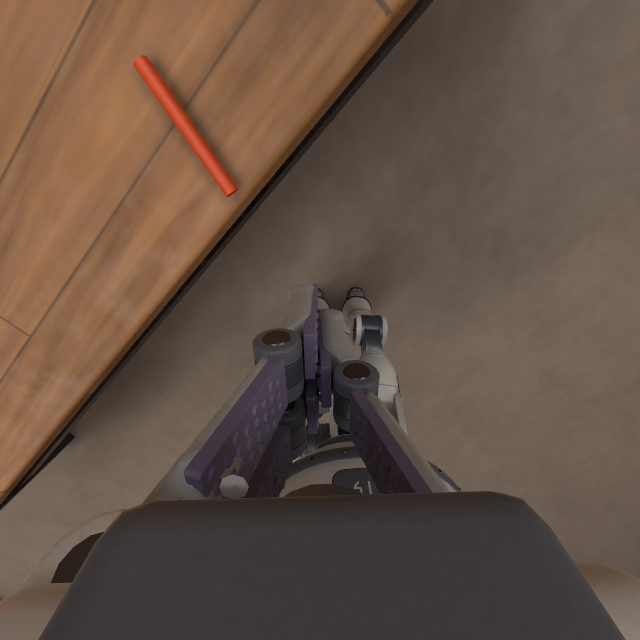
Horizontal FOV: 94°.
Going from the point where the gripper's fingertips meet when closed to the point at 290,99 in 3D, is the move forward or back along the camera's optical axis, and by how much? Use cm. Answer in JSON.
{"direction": "forward", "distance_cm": 17.5}

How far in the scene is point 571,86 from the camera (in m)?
0.973

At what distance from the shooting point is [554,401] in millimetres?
1444

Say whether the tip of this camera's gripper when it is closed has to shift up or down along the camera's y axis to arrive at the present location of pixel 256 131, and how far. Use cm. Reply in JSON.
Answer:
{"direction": "up", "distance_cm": 21.1}

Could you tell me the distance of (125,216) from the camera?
35.1 centimetres

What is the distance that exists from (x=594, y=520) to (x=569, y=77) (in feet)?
7.499

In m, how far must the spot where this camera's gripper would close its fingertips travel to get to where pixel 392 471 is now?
0.071

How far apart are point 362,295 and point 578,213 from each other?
2.823ft

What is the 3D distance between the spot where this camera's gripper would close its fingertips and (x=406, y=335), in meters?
1.242

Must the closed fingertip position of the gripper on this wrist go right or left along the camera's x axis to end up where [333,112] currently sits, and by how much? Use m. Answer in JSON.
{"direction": "right", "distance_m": 0.035}

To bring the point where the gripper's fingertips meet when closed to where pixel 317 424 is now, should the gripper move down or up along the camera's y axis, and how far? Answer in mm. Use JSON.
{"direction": "down", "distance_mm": 30}

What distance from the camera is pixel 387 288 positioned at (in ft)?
4.041

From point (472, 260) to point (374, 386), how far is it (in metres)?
1.272

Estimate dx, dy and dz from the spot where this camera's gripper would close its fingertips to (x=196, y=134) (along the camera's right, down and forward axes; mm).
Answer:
(-126, -201, 175)

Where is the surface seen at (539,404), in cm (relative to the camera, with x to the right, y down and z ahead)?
(107.0, 41.2, 145.1)

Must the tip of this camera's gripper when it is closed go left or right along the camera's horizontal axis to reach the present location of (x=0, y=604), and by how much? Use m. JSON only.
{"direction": "left", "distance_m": 0.035}

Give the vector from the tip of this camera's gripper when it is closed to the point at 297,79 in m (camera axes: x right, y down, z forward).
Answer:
(-0.022, -0.253, 0.169)

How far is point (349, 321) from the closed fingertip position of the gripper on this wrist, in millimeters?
881

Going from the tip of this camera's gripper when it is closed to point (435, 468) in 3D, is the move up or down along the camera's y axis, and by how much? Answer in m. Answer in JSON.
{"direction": "down", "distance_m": 0.206}

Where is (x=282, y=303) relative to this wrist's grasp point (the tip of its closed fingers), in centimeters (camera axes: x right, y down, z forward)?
(-15.7, -8.0, 112.5)
